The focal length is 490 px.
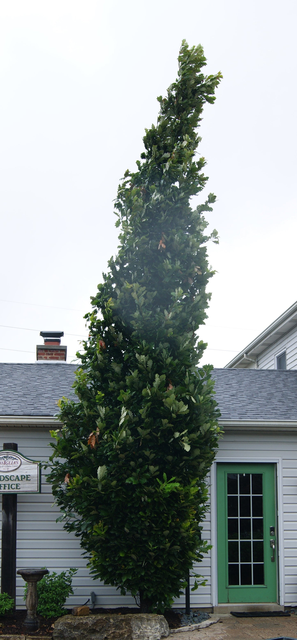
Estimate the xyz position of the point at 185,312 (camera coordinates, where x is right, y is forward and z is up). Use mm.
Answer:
(473, 6375, 92)

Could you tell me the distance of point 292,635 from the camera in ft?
19.3

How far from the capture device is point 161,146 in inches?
274

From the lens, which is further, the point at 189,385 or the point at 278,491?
the point at 278,491

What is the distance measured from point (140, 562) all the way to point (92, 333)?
2813 millimetres

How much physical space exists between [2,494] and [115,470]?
2.32 metres

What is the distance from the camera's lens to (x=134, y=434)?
603cm

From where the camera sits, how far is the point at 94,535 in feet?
18.6

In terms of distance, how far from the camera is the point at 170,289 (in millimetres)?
6477

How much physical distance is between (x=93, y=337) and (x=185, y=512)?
2.46m

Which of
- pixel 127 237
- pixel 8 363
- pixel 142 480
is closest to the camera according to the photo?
pixel 142 480

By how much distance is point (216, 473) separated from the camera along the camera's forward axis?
7.64 metres

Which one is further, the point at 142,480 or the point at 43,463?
the point at 43,463

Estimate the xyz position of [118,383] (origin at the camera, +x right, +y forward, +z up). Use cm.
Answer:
(-39, 625, -80)

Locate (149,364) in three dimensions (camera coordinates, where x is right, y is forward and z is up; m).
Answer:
(0.01, 6.00, -0.54)

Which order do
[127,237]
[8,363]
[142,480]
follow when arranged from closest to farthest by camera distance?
[142,480] → [127,237] → [8,363]

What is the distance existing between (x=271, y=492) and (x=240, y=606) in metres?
1.69

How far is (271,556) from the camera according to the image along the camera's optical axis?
7.46m

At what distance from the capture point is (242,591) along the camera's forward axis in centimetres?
737

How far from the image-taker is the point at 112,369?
6.33m

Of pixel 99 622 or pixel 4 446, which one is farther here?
pixel 4 446

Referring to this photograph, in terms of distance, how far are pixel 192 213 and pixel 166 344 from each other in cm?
187

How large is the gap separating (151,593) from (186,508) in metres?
1.01
